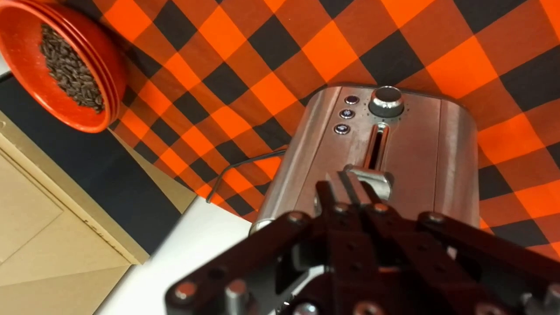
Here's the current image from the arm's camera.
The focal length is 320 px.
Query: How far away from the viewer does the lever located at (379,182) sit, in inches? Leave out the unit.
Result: 8.0
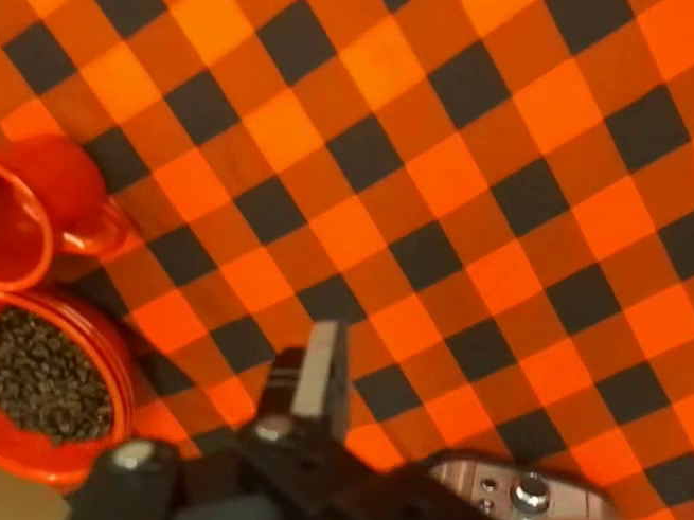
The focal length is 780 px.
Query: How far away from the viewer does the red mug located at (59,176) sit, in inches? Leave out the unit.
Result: 20.4
